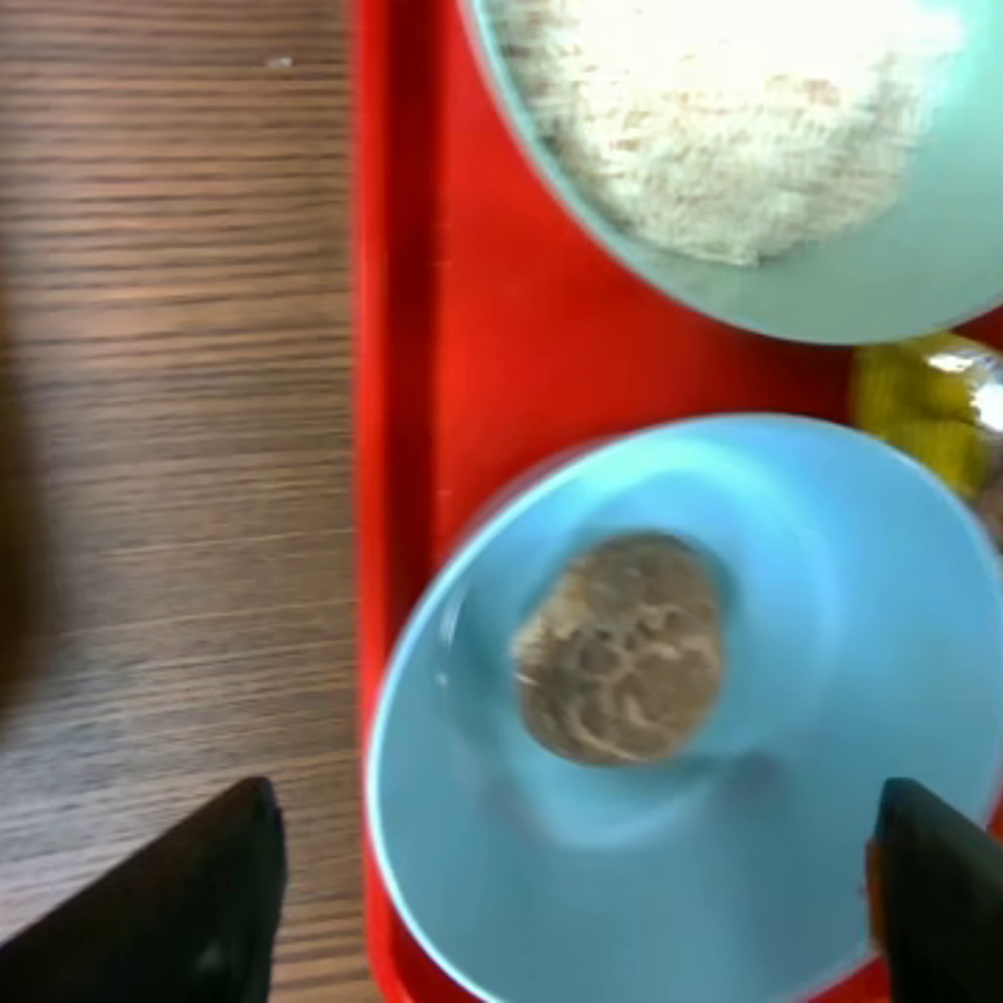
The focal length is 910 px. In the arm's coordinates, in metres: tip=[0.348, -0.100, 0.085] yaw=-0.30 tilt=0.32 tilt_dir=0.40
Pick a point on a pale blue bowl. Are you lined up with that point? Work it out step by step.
Pale blue bowl: at (650, 881)
Going straight down, the gripper lands at: (472, 573)
Gap right in the picture ~ 0.036 m
Gap up in the picture ~ -0.068 m
Picture right, in the arm's axes = (cos(yaw), sin(yaw)) = (cos(-0.30), sin(-0.30)) = (0.955, -0.296)
Picture up, in the arm's axes = (-sin(yaw), cos(yaw)) = (0.296, 0.955)
Move = gap right * picture right + gap up * picture up = 0.036 * (0.955, -0.296) + (-0.068) * (0.296, 0.955) = (0.014, -0.076) m
Target = tip + move = (0.348, -0.100) + (0.014, -0.076) = (0.362, -0.176) m
Length of the move = sqrt(0.014**2 + (-0.076)**2) = 0.077 m
Lined up (within 0.02 m)? 0.077 >= 0.02, so no
